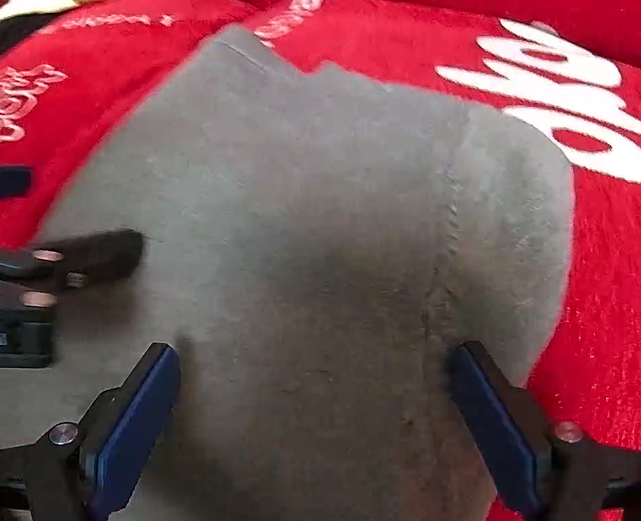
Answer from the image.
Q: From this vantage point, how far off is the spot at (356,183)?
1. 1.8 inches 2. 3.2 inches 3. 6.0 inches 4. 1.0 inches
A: 3. 6.0 inches
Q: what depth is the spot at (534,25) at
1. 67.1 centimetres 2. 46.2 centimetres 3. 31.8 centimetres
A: 3. 31.8 centimetres
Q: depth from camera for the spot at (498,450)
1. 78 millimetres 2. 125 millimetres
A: 1. 78 millimetres
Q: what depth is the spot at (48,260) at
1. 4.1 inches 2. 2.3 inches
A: 1. 4.1 inches
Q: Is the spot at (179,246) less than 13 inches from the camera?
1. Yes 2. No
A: 1. Yes
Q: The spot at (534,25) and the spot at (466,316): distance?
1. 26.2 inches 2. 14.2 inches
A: 2. 14.2 inches
